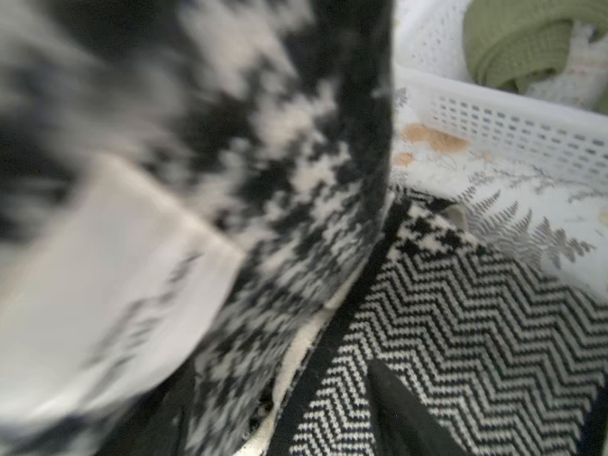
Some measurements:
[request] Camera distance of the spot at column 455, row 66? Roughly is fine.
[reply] approximately 355 mm
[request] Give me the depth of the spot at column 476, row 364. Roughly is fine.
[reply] approximately 237 mm
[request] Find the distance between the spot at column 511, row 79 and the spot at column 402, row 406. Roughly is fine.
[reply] approximately 367 mm
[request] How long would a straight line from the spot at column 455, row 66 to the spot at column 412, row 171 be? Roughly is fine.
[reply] approximately 148 mm
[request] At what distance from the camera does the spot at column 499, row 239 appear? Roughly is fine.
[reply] approximately 273 mm
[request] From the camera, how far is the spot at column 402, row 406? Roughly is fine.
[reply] approximately 74 mm
